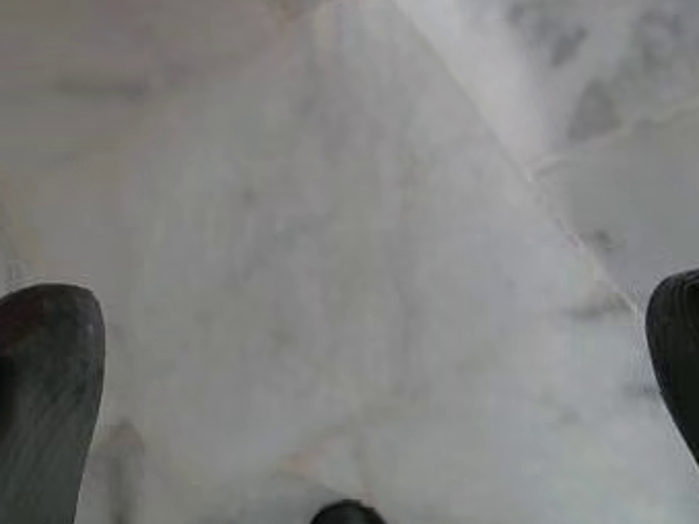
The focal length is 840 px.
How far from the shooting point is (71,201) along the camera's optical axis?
2.336 feet

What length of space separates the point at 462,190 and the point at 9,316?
2.011ft

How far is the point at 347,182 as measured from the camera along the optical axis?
683mm

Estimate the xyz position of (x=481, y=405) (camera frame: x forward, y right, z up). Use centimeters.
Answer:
(65.0, 9.9, -10.9)

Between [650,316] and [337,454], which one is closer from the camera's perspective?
[650,316]

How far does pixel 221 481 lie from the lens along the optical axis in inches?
25.46

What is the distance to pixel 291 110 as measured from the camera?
0.696m

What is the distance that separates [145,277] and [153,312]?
0.030 metres

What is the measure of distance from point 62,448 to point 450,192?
1.993 ft

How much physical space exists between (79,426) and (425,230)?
23.22 inches

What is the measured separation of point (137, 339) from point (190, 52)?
25.2 cm

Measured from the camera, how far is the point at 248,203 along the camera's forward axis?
687mm

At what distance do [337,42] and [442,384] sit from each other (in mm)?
294

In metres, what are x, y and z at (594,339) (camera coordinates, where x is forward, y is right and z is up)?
(0.656, 0.185, -0.059)

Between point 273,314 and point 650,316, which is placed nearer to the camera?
point 650,316

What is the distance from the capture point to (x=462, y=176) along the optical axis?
0.680 metres

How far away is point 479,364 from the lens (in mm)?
656

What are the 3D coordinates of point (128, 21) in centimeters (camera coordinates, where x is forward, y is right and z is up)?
(74.1, -19.9, 21.6)

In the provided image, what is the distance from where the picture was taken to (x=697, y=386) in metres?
0.094

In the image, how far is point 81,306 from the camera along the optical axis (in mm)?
95
